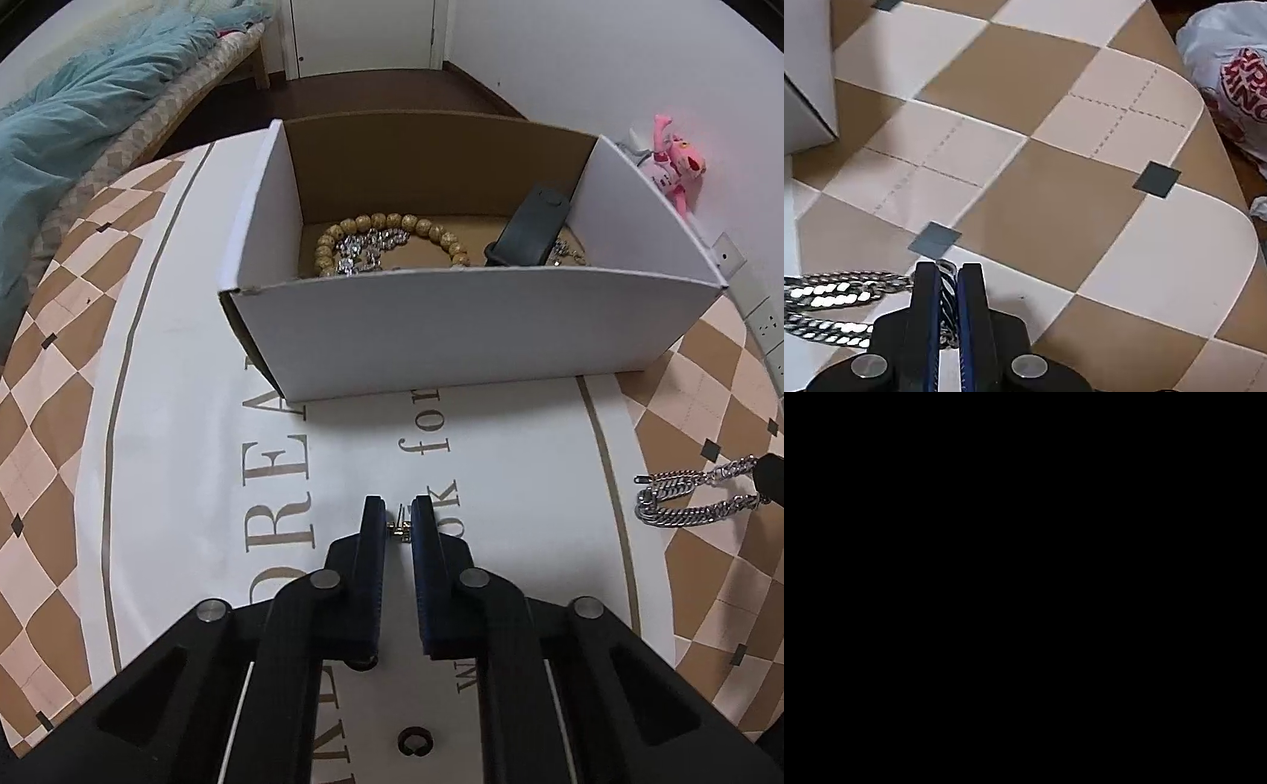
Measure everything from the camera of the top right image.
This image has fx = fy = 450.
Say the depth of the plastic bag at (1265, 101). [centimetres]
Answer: 48.7 cm
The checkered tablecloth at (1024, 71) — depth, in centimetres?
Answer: 18.1 cm
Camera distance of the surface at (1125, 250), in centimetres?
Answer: 15.7 cm
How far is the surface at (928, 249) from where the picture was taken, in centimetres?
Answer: 15.9 cm
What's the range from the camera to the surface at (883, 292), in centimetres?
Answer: 15.4 cm
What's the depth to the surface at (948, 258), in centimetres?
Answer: 15.7 cm
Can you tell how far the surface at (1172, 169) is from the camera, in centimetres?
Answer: 16.6 cm
